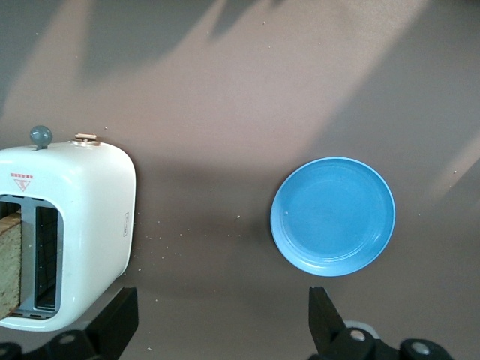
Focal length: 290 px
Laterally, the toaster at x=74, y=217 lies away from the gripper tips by 17.8 centimetres to the left.
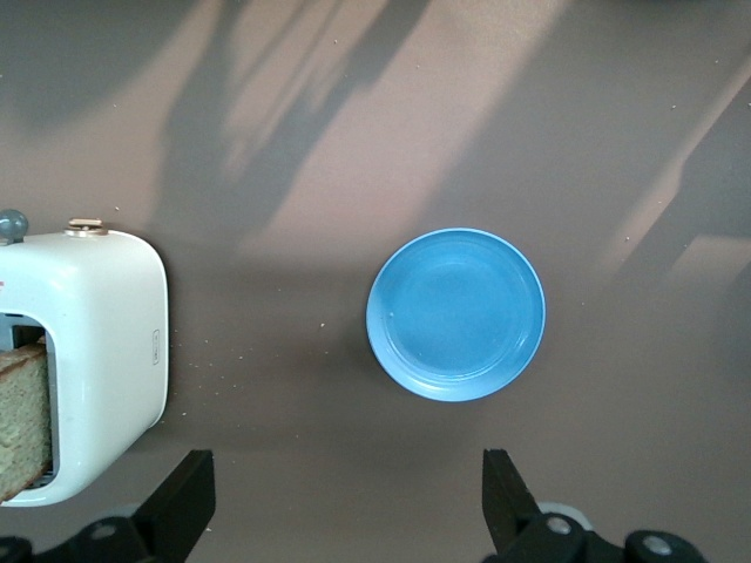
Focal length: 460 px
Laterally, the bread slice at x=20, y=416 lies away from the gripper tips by 26.7 centimetres to the left.
